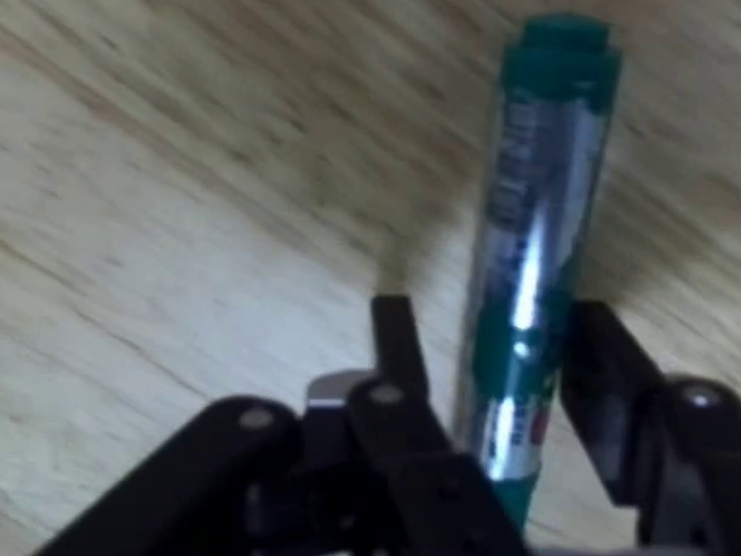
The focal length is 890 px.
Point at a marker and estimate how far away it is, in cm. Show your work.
Position in the image: (541, 201)
Opposite edges: (473, 258), (575, 276)
Apparent span = √((575 - 473)² + (276 - 258)²) = 104 px
Physical span ≈ 1.8 cm
Depth = focal length × physical span / apparent span = 890 × 1.8 / 104 = 15.4 cm
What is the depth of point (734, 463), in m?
0.10
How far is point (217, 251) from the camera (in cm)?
17.5
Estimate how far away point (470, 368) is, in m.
0.17
